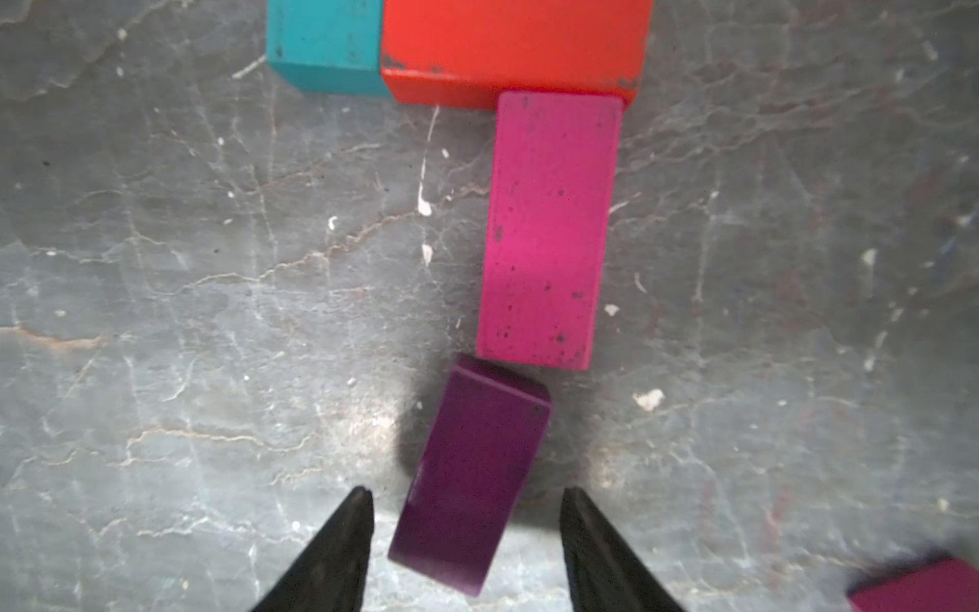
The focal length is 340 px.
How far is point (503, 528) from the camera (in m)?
0.095
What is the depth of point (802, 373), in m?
0.095
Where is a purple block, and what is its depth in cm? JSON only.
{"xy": [472, 470], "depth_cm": 9.4}
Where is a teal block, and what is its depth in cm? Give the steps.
Position in the image: (322, 42)
Edges: (266, 48), (380, 48)
Apparent size = 380 - 266 = 114 px
True size ≈ 2.8 cm
Distance = focal length × true size / apparent size = 340 × 2.8 / 114 = 8.4 cm
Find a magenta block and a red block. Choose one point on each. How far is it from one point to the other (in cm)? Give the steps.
Magenta block: pixel (545, 226), depth ≈ 8.2 cm
Red block: pixel (514, 48), depth ≈ 7.6 cm
Offset across the image ≈ 3.7 cm
Depth offset = 8.2 - 7.6 = 0.6 cm
Total distance = √(offset across the image² + depth offset²) = √(3.7² + 0.6²) = 3.7 cm
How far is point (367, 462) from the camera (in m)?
0.112
